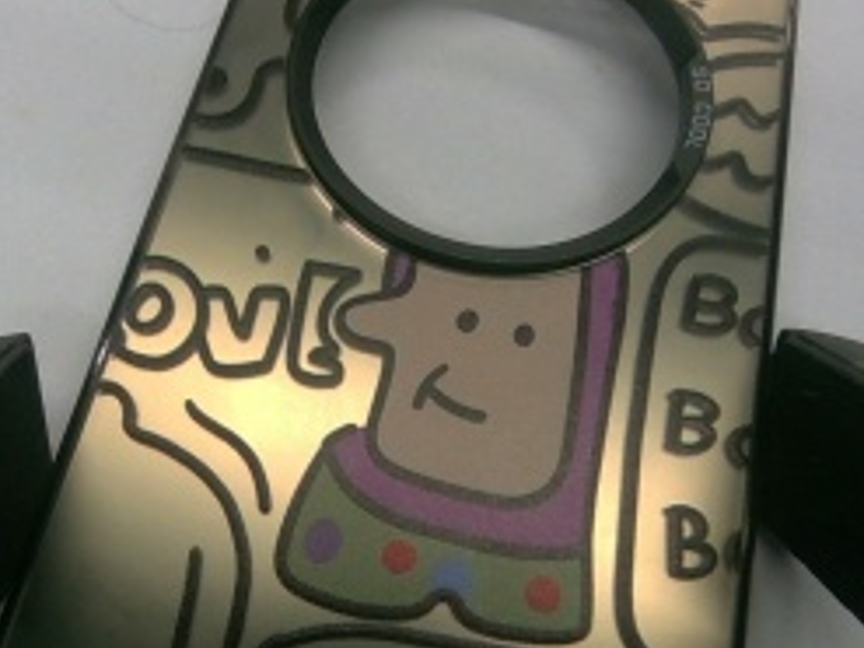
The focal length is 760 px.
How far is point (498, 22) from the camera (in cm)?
12.0
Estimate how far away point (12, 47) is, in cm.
11.9
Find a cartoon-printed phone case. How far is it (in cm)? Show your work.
Location: (386, 583)
Endpoints: (100, 357), (748, 416)
Size in the image = sqrt((748 - 100)^2 + (416 - 357)^2) = 651 px
Actual size: about 7.5 cm
Distance from the camera = focal length * actual size / size in the image = 760 * 7.5 / 651 = 8.8 cm
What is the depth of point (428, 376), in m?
0.090
